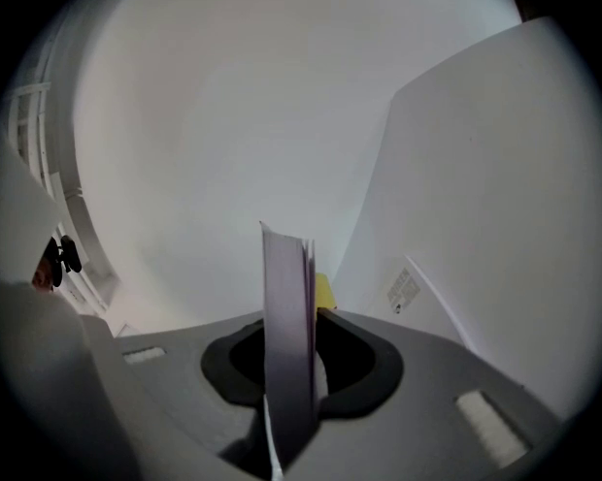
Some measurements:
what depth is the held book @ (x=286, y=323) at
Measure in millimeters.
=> Approximately 85 mm.
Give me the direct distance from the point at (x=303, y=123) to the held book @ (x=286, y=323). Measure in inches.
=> Approximately 12.8 in.
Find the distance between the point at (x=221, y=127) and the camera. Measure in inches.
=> Approximately 9.8 in.
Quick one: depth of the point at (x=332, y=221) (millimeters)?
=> Approximately 361 mm.
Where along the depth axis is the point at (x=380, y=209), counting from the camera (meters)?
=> Approximately 0.258 m.
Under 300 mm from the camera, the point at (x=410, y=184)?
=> Yes.
